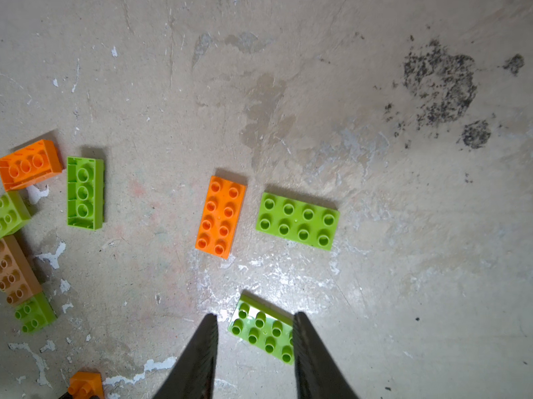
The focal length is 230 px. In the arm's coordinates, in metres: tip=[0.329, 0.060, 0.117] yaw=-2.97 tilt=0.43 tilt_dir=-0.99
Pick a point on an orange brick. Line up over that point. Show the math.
Orange brick: at (224, 200)
Where the gripper would land: (276, 249)
Offset right in the picture ≈ -0.045 m
Offset up in the picture ≈ 0.041 m
Picture right, in the arm's axes = (cos(yaw), sin(yaw)) = (cos(-2.97), sin(-2.97)) = (-0.985, -0.171)
Picture up, in the arm's axes = (-sin(yaw), cos(yaw)) = (0.171, -0.985)
Move = offset right × picture right + offset up × picture up = -0.045 × (-0.985, -0.171) + 0.041 × (0.171, -0.985) = (0.051, -0.033) m
Goal = tip + move = (0.329, 0.060) + (0.051, -0.033) = (0.380, 0.027) m
Length of the move = √(0.051² + (-0.033)²) = 0.061 m
Lined up to begin with (within 0.02 m)? 0.061 ≥ 0.02, so no
